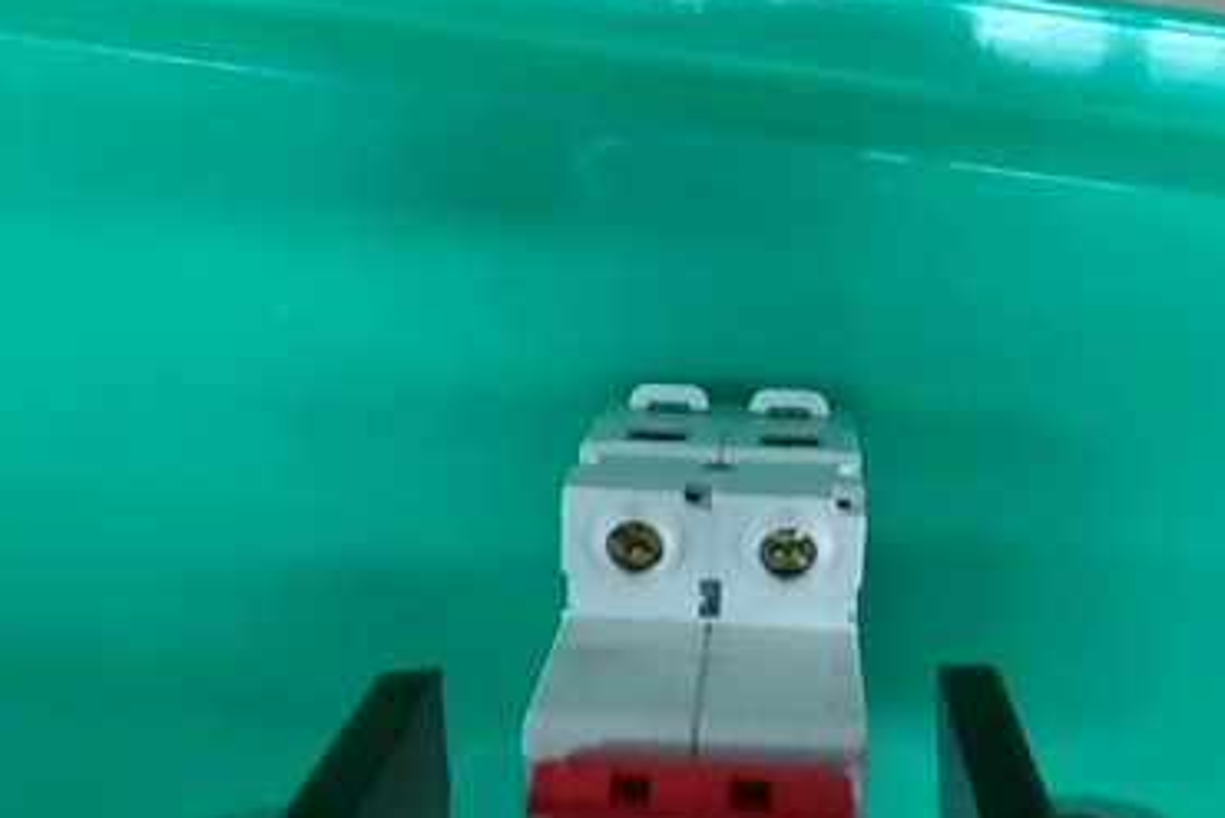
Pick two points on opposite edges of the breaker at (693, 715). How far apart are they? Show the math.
Physical span ≈ 3.5 cm
Opposite edges: (528, 715), (865, 715)
Apparent span = 865 − 528 = 337 px
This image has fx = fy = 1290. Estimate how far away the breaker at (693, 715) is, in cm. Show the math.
Distance from the camera = focal length × physical span / apparent span = 1290 × 3.5 / 337 = 13.4 cm
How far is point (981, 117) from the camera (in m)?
0.16
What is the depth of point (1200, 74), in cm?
15.1
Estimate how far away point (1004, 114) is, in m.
0.16
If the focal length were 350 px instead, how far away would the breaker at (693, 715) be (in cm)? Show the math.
Distance from the camera = focal length × physical span / apparent span = 350 × 3.5 / 337 = 3.6 cm
